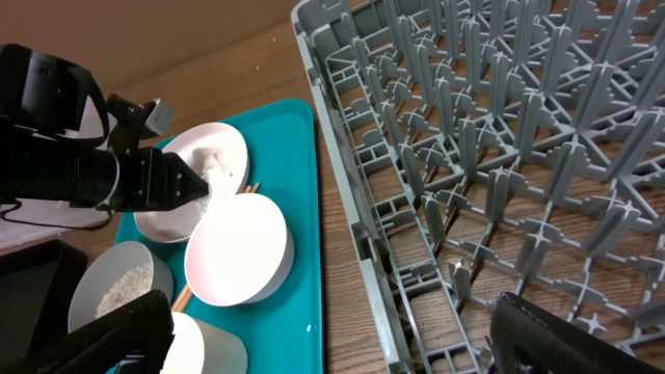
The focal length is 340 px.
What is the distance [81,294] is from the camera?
394 millimetres

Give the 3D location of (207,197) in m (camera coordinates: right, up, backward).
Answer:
(-0.163, -0.017, -0.450)

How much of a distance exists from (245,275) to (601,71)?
366mm

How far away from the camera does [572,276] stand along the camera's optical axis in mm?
269

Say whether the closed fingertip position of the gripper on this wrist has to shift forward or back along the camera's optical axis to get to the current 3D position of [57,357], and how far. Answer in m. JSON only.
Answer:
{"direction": "back", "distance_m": 0.036}

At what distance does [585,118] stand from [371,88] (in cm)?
19.7

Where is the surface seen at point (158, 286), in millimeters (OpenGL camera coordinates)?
(-191, -113, -375)

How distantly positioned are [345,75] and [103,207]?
1.079ft

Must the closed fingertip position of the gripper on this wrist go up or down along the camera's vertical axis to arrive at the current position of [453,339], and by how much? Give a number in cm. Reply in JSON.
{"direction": "down", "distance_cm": 9.1}

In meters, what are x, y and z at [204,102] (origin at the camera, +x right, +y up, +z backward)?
(-0.216, 0.143, -0.579)

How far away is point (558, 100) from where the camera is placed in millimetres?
335

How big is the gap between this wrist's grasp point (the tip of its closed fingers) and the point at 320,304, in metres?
0.243

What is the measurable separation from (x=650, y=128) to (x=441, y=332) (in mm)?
211

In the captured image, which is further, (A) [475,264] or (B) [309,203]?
(B) [309,203]

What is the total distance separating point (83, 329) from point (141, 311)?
0.55 inches

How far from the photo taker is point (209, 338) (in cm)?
28.2

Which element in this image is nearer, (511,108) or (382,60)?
(511,108)

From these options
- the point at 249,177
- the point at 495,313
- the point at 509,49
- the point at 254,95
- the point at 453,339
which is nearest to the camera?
the point at 495,313

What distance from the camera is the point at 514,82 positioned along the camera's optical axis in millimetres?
347

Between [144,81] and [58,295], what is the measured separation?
0.444 m

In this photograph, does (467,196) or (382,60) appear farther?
(382,60)

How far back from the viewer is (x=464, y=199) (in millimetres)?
307

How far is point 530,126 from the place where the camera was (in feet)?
0.937

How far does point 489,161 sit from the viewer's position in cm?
32.5

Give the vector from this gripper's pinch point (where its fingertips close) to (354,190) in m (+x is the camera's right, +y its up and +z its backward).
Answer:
(0.021, 0.031, -0.184)

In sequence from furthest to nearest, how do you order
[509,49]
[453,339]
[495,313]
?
[509,49] > [453,339] > [495,313]

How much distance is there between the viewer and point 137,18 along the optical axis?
0.594m
